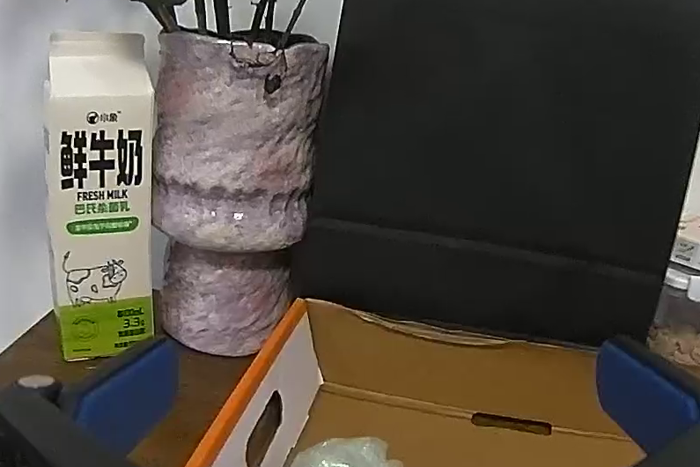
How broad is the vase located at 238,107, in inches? 4.4
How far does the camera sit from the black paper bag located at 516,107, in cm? 42.8
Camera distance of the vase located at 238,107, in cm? 43.0
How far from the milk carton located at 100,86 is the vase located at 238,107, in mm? 96
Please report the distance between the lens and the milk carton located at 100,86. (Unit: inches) 16.2
